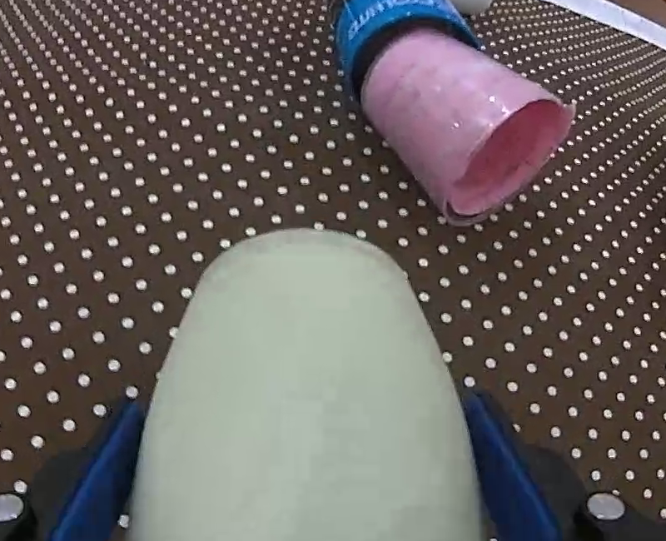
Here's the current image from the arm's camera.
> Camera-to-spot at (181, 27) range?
11.1 inches
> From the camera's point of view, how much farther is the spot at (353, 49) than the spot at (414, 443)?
5.2 inches
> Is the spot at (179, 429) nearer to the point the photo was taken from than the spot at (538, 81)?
yes
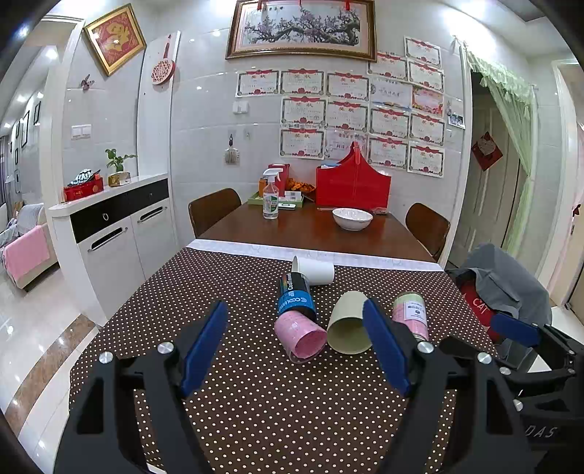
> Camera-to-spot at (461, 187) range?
49.1 inches
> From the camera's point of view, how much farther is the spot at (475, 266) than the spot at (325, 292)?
6.1 inches
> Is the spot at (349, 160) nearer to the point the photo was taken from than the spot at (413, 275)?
no
